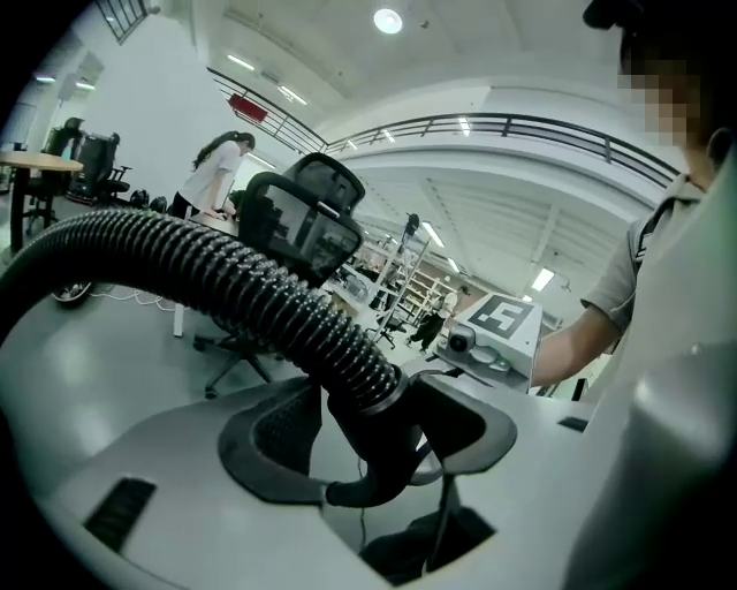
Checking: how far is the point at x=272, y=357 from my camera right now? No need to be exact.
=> 1.19 metres
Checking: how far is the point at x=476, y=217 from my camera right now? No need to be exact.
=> 2.79 metres
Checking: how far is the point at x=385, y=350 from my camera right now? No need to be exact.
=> 3.05 metres
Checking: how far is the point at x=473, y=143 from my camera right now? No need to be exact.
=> 1.41 metres
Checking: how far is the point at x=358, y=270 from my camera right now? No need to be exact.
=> 2.57 metres
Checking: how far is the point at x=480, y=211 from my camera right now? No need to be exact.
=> 2.54 metres
